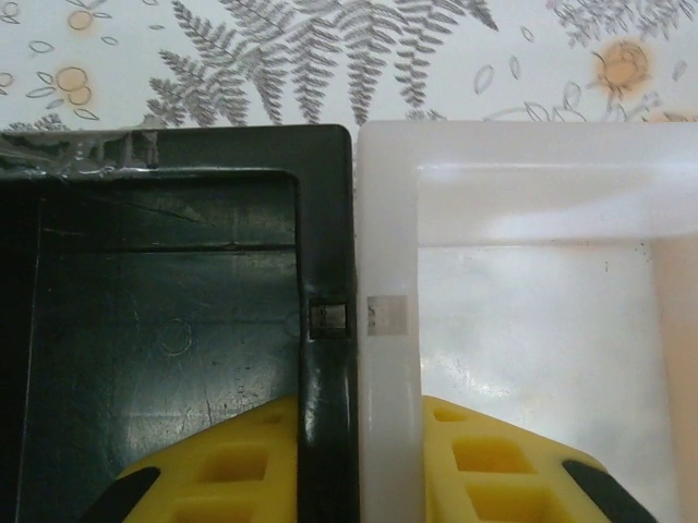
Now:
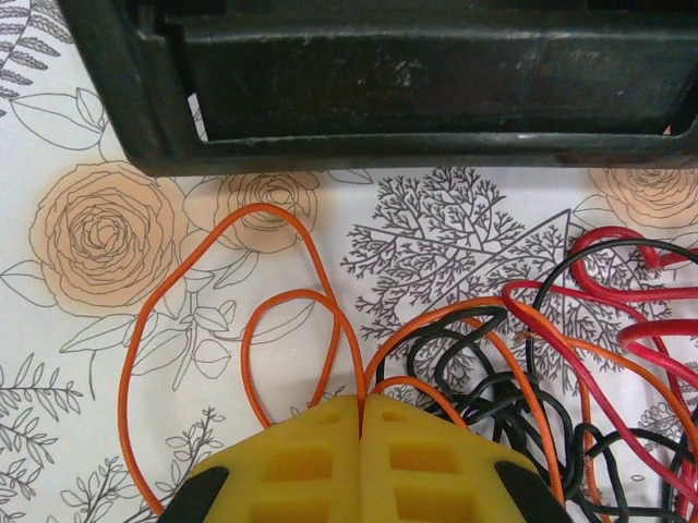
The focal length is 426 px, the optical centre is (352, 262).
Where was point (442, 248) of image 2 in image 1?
out of view
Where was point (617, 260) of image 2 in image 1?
out of view
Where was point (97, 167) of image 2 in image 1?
out of view
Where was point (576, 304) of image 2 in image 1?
out of view
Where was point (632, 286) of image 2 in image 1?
out of view
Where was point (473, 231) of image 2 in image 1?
out of view
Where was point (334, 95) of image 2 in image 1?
moved
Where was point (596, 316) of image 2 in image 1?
out of view
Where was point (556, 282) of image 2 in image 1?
out of view
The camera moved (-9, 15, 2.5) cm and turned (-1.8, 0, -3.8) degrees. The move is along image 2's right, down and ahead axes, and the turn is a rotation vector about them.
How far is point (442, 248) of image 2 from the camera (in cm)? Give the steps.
Match in image 1: out of view, so can't triangulate
Estimated depth ≈ 11.1 cm
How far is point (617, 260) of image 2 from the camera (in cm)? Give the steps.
Match in image 1: out of view, so can't triangulate
Estimated depth ≈ 11.2 cm
